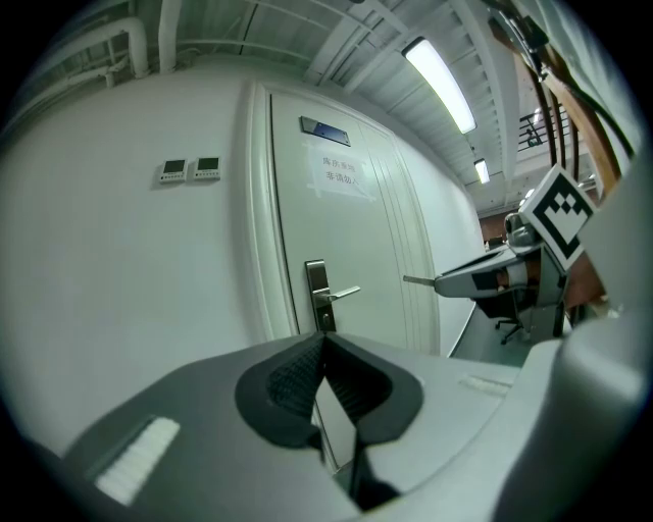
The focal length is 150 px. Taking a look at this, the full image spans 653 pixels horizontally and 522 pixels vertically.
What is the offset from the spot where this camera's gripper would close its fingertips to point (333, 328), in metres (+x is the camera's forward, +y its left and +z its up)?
(0.383, -0.018, -0.173)

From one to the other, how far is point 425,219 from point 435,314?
0.68m

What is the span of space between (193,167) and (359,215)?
0.63 metres

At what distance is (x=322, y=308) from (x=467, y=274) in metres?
0.41

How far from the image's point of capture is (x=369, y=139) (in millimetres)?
793

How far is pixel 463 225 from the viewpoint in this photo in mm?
1739

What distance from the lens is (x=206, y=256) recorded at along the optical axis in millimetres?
349

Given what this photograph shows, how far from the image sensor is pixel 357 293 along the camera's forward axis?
0.58 m

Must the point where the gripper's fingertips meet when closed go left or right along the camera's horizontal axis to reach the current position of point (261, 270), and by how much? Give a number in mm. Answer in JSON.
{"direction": "left", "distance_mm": 182}

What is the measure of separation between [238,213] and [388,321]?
72.0cm

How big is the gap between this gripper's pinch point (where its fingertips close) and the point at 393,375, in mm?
60

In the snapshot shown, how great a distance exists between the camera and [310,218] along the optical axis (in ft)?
1.70

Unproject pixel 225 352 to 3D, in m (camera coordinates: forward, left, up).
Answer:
(0.338, 0.267, -0.245)

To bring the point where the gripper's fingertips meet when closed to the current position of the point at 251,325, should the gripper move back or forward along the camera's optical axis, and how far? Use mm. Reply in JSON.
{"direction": "forward", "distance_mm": 273}

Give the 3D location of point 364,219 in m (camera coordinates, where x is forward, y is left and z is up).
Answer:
(0.649, -0.172, 0.183)

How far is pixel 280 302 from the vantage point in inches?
16.81

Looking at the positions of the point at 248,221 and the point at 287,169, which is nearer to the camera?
the point at 248,221

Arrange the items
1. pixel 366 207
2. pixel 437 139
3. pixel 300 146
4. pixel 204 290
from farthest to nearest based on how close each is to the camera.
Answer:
1. pixel 437 139
2. pixel 366 207
3. pixel 300 146
4. pixel 204 290

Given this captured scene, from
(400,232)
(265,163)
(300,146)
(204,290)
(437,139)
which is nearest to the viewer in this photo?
(204,290)

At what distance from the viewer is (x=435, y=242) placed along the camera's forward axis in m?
1.03

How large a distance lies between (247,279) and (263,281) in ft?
0.15

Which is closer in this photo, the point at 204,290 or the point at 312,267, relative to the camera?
the point at 204,290

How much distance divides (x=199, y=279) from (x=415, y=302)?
964 millimetres

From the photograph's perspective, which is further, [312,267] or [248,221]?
[312,267]

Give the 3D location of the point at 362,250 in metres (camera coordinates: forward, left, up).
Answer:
(0.618, -0.153, 0.046)

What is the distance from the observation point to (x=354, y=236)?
1.986 ft

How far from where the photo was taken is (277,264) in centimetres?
44.0
